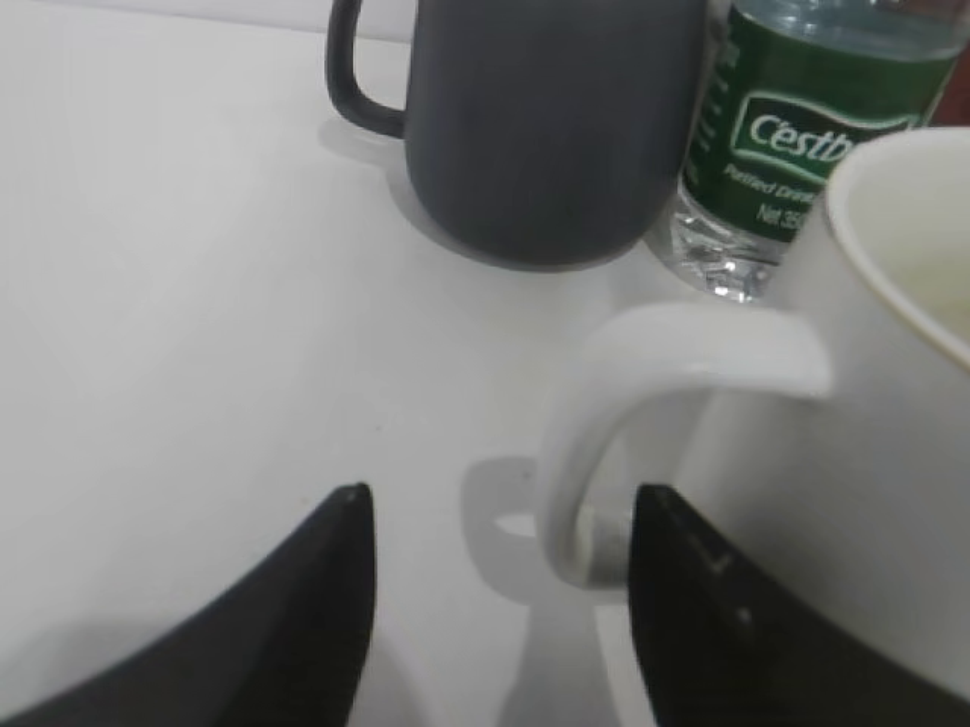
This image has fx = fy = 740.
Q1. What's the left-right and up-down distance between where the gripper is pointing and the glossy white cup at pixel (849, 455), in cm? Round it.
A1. right by 4 cm / up by 3 cm

